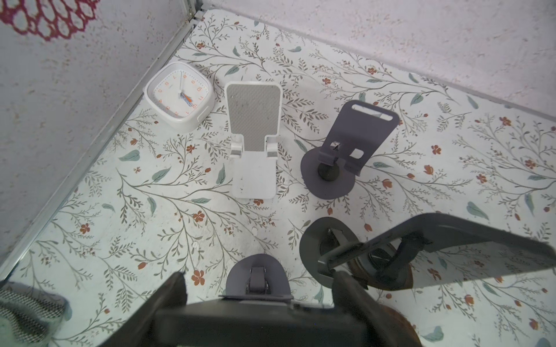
1. What's the depth to the white clock, in cm?
30.9cm
2. With the gripper opened to 20cm, will the white clock fit between the fingers?
yes
